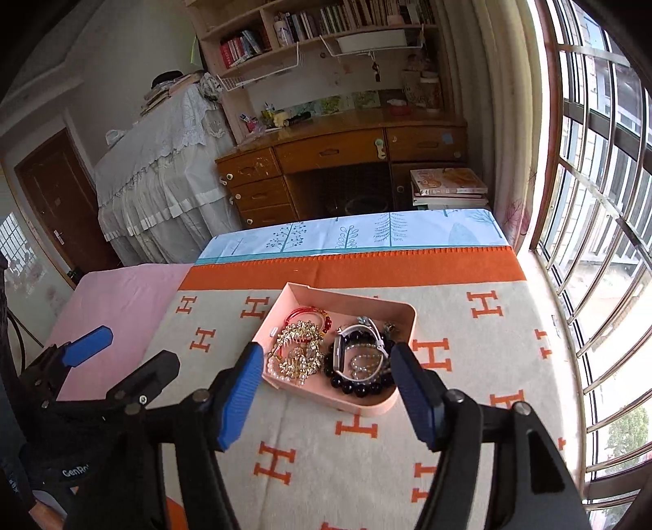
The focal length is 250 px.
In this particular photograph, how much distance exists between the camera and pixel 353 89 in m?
1.13

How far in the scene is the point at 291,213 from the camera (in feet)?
4.12

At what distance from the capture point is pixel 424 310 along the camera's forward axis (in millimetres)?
312

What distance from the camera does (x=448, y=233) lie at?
15.88 inches

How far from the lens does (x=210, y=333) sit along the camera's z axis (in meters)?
0.38

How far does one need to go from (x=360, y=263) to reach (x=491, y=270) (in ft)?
0.70

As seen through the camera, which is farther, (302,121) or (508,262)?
(302,121)

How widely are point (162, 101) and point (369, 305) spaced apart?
169.7cm

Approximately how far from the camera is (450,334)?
278mm

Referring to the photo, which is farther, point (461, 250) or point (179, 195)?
point (179, 195)

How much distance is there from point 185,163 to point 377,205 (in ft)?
3.55

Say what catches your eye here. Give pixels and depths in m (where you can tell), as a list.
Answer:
- white watch (359, 330): 0.299 m
- red bracelet (312, 314)
- black bead bracelet (359, 385)
- gold hairpiece (300, 343): 0.304 m

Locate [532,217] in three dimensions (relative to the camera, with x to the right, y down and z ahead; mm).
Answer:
(556, -172, 486)

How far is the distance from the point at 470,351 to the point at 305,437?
215mm

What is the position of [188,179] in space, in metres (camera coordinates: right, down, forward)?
(-0.729, -0.532, 1.086)

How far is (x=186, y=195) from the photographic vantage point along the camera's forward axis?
115.5 cm

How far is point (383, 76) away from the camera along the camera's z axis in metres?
1.02

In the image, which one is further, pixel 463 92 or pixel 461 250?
pixel 463 92
